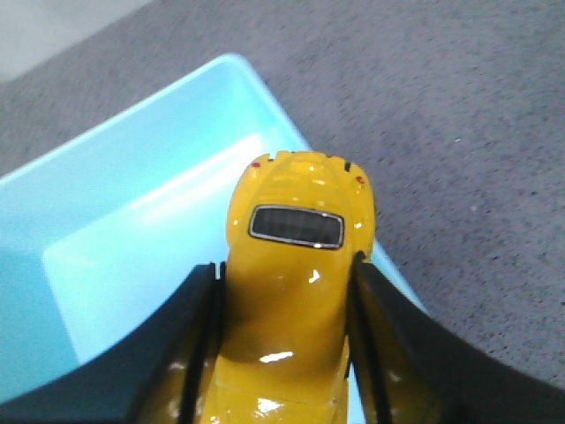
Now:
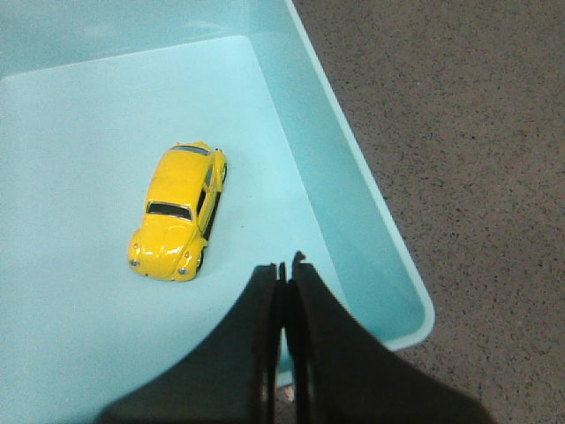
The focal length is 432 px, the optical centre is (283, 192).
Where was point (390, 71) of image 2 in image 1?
[422, 133]
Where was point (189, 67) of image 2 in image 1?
[217, 192]
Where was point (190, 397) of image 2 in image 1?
on the gripper
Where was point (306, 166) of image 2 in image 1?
hidden
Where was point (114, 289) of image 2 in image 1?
out of view
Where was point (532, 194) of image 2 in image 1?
out of view
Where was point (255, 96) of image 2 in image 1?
hidden
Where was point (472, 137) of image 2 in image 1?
[530, 193]
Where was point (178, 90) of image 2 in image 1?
[215, 223]
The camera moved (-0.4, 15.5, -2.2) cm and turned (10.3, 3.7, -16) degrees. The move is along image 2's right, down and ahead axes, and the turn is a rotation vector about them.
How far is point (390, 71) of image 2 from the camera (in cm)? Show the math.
Match in image 1: (422, 133)
Lens distortion: small
Without the rotation = (422, 133) rotated by (-10.3, -3.7, 16) degrees = (392, 246)
Parallax in y = 246 − 71 = 175 px
Pixels from centre = 246 − 192 = 54 px
Depth = (focal length × move down − pixels from centre × move ahead) / parallax = (432 × 15.5 − 54 × (-2.2)) / 175 = (6696 − (-118.8)) / 175 = 6814.8 / 175 = 38.9 cm
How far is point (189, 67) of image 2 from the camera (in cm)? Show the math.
Match in image 1: (217, 192)
Lens distortion: small
Without the rotation = (217, 192) rotated by (-10.3, -3.7, 16) degrees = (179, 247)
Parallax in y = 247 − 67 = 180 px
Pixels from centre = 247 − 192 = 55 px
Depth = (focal length × move down − pixels from centre × move ahead) / parallax = (432 × 15.5 − 55 × (-2.2)) / 180 = (6696 − (-121)) / 180 = 6817 / 180 = 37.9 cm
